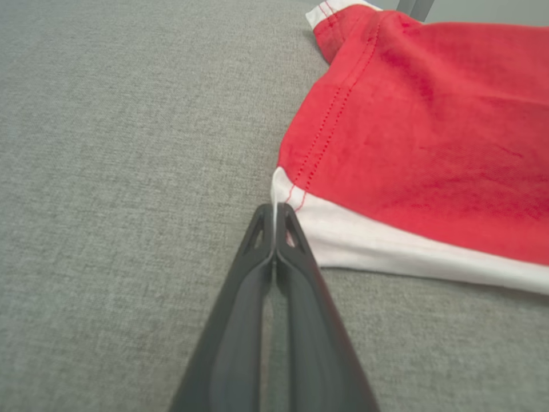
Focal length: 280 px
Taking the spot at pixel x=513, y=236 as the closer one, how much farther is the spot at pixel x=262, y=103? Answer in a sentence. From the camera, the spot at pixel x=262, y=103 is more distant than the spot at pixel x=513, y=236 by 3.5 centimeters.
How far off is the spot at pixel x=351, y=252 from whoever took this picture? Answer in a sentence. The spot at pixel x=351, y=252 is at a depth of 10.1 centimeters.
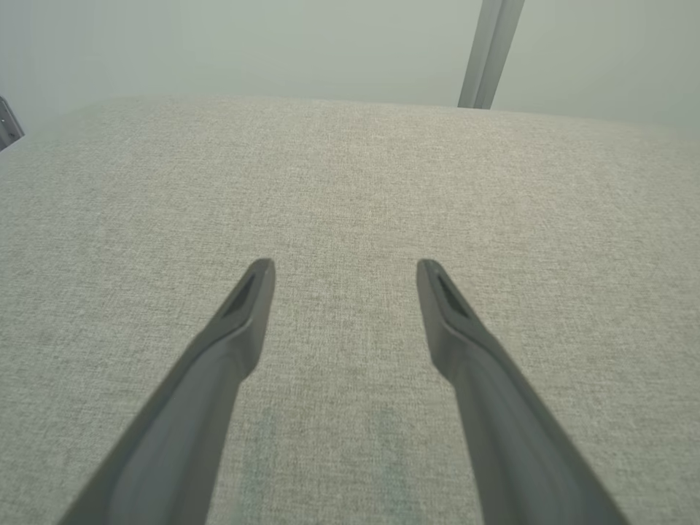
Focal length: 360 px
Taking the spot at pixel x=11, y=469 as the closer one, how much farther is the spot at pixel x=543, y=232? Answer in a sentence. From the camera, the spot at pixel x=543, y=232 is more distant than the spot at pixel x=11, y=469 by 9.7 centimeters.
How far off is the spot at pixel x=562, y=79 from whoever took this picture? Answer in a sentence. The spot at pixel x=562, y=79 is at a depth of 64.3 centimeters.
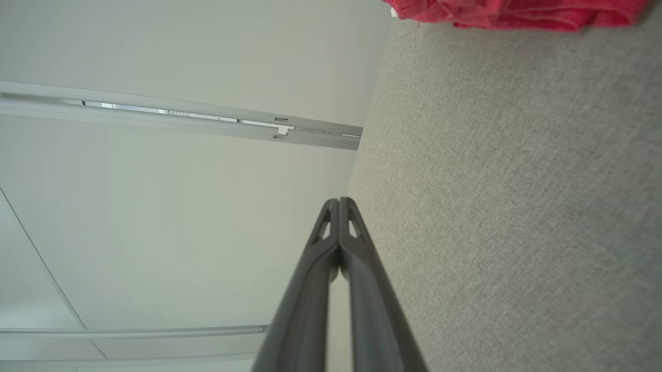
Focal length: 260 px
Taking the spot at pixel x=344, y=14 as the closer one, how much farther is the spot at pixel x=326, y=160? Answer in a sentence. From the camera, the spot at pixel x=326, y=160 is more distant than the spot at pixel x=344, y=14 by 15.7 centimeters.
How far off is the spot at pixel x=519, y=307 from whoever took this picture? Answer in a sentence. The spot at pixel x=519, y=307 is at a depth of 13.2 centimeters.
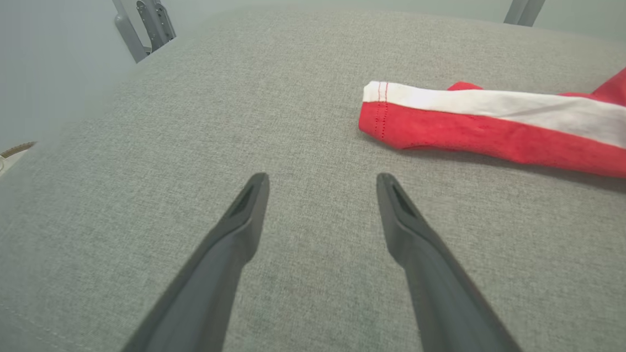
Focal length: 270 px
Taking the spot at pixel x=30, y=311 as the closer one, how much farther is the spot at pixel x=15, y=238? Answer in a sentence. From the camera, the spot at pixel x=15, y=238 is more distant than the spot at pixel x=30, y=311 by 2.4 centimeters.
How far off is the spot at pixel x=440, y=223 from whoever took this picture? Answer in a sentence. The spot at pixel x=440, y=223 is at a depth of 15.0 centimeters.
